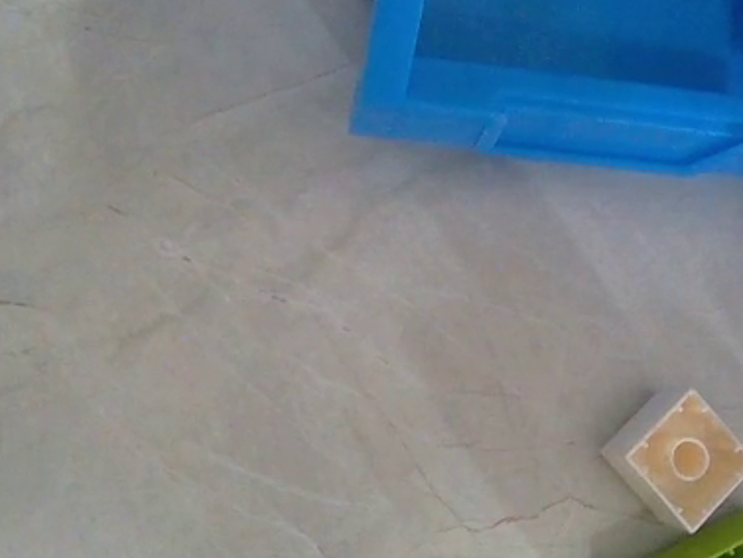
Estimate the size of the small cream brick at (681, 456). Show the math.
True span ≈ 3.4 cm
Endpoints: (641, 496), (718, 420)
Span in the image = √((718 − 641)² + (496 − 420)²) = 108 px
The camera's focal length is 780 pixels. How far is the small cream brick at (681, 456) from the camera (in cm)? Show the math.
Distance = focal length × true span ÷ span in the image = 780 × 3.4 ÷ 108 = 24.6 cm
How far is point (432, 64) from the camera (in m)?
0.209
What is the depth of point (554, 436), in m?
0.256
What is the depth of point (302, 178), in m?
0.258
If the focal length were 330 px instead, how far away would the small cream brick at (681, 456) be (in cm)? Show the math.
Distance = focal length × true span ÷ span in the image = 330 × 3.4 ÷ 108 = 10.4 cm
